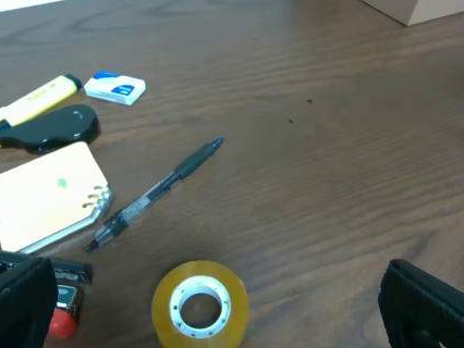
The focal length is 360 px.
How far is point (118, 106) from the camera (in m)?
0.357
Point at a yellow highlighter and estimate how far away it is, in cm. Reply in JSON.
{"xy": [14, 113], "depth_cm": 33.1}
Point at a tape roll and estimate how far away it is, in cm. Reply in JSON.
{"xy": [196, 277], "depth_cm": 21.4}
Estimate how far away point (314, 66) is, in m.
0.401
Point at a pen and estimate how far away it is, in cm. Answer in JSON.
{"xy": [123, 216], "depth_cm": 25.9}
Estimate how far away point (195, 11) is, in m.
0.505
